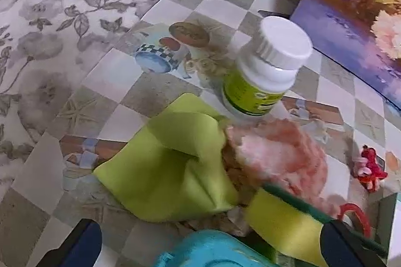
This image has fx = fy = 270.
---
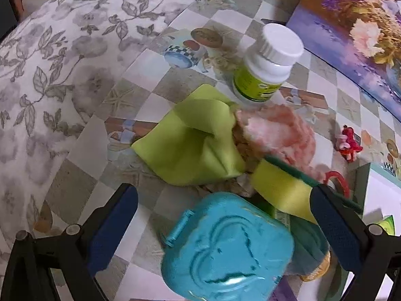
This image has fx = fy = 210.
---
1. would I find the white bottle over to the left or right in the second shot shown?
Right
